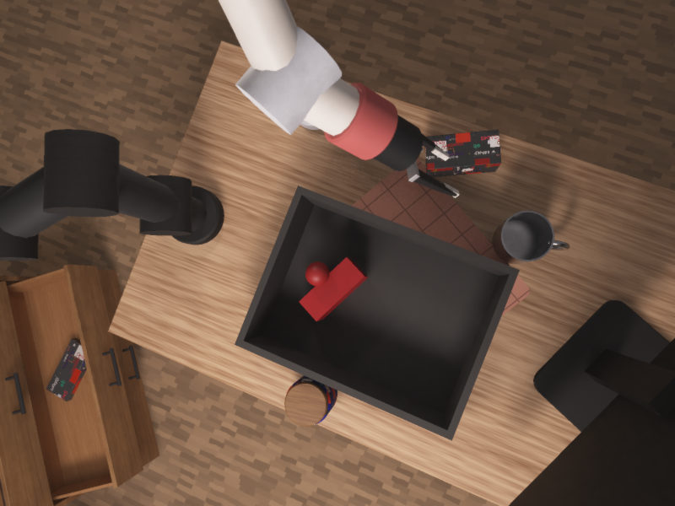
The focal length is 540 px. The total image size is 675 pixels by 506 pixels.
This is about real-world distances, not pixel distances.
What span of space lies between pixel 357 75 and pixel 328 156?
80.2cm

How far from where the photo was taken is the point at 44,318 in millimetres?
1675

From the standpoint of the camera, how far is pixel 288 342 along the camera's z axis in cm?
104.7

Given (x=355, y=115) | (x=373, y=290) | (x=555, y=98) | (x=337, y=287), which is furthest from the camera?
(x=555, y=98)

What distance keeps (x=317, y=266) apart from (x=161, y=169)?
1.108 metres

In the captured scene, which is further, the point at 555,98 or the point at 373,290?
the point at 555,98

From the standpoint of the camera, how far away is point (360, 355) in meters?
1.024

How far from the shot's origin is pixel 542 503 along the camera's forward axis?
77.7 cm

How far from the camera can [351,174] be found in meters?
1.053

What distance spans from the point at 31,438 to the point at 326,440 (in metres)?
0.835

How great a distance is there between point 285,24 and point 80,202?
341 mm

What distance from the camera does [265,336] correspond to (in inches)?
41.51

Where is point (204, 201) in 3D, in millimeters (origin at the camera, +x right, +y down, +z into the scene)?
(-261, -102, 1057)

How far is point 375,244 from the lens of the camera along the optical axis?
3.391 ft

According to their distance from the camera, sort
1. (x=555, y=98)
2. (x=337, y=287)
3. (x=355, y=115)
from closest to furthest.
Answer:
1. (x=355, y=115)
2. (x=337, y=287)
3. (x=555, y=98)

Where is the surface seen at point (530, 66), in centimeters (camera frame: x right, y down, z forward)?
(60.1, -58.2, 167.8)

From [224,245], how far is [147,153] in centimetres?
93.8

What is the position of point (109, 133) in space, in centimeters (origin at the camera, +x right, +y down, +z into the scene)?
(-79.5, -41.6, 187.7)

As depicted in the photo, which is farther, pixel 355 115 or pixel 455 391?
pixel 455 391

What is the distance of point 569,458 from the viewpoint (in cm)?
81.5

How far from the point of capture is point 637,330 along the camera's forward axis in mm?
949

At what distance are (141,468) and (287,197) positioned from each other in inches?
40.43

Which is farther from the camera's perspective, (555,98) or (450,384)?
(555,98)
